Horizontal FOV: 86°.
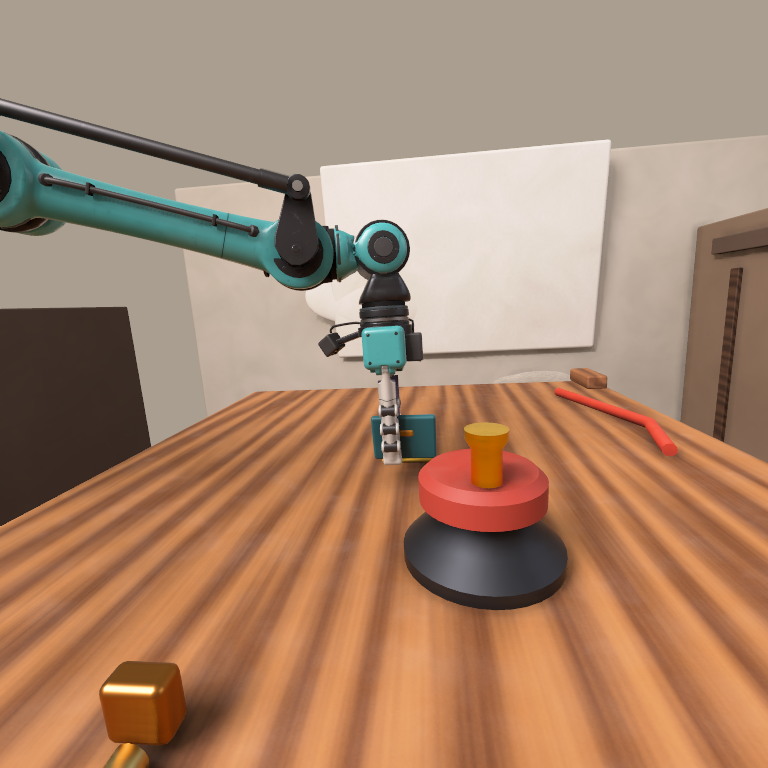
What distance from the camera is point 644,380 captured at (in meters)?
2.480

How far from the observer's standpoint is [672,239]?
231.4cm

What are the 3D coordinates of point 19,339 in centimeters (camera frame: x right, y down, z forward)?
(-184.4, -22.5, 205.8)

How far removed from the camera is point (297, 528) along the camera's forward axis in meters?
0.453

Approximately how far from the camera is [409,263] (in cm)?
236.7

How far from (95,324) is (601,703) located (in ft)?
9.997

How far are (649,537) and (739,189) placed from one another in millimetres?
2775

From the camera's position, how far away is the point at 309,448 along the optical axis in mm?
709

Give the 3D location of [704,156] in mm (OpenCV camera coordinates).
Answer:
(1748, -1241, 2218)

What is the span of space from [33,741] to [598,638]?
0.361 meters

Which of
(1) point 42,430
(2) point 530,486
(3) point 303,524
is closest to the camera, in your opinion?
(2) point 530,486

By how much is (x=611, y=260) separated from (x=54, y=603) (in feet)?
8.967

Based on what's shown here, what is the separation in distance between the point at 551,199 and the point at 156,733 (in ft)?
8.298

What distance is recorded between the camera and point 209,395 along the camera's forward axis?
277.9 cm

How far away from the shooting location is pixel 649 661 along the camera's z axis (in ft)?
0.876

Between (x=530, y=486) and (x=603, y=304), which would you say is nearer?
(x=530, y=486)

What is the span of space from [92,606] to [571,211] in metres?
2.519

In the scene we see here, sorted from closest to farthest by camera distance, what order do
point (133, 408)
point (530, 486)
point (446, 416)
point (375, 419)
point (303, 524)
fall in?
1. point (530, 486)
2. point (303, 524)
3. point (375, 419)
4. point (446, 416)
5. point (133, 408)

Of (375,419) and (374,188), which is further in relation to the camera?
(374,188)

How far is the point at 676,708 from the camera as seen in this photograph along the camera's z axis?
0.236 m

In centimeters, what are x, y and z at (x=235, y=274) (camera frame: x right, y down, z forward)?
(-94.8, -69.9, 259.8)

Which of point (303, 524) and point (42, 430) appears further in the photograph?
point (42, 430)

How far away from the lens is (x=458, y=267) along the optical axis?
7.707ft
